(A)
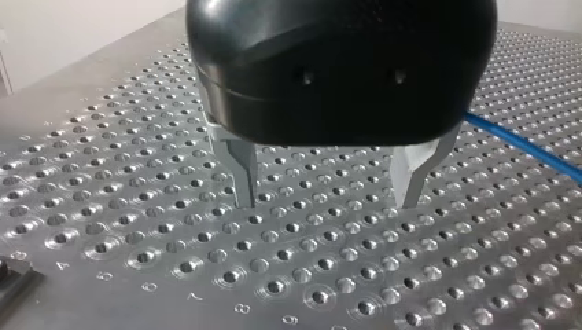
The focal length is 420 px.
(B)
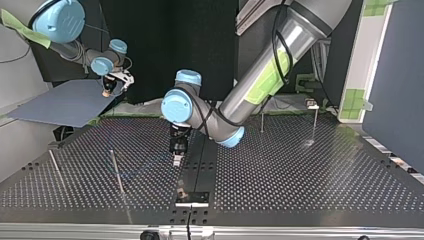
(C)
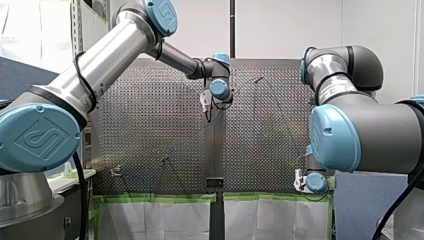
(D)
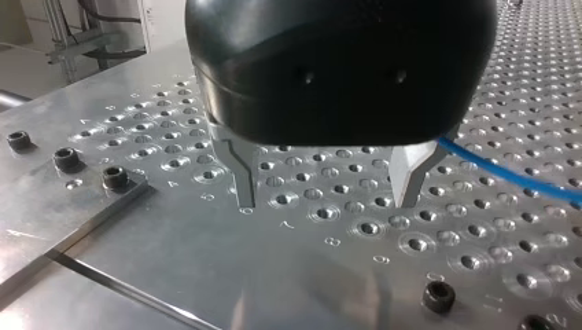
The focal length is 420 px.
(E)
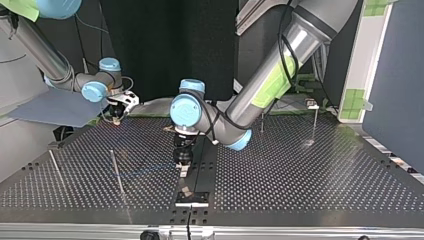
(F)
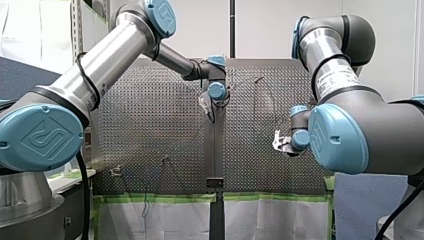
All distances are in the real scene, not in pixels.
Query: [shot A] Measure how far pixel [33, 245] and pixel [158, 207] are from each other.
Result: Roughly 5.7 cm.
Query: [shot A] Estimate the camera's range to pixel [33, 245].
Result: Maybe 18.7 cm.
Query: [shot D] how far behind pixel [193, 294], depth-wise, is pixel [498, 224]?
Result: Just about 3.6 cm.
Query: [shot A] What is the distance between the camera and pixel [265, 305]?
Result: The depth is 17.4 cm.
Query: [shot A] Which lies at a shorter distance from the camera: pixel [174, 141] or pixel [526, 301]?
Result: Pixel [526, 301] is nearer the lens.
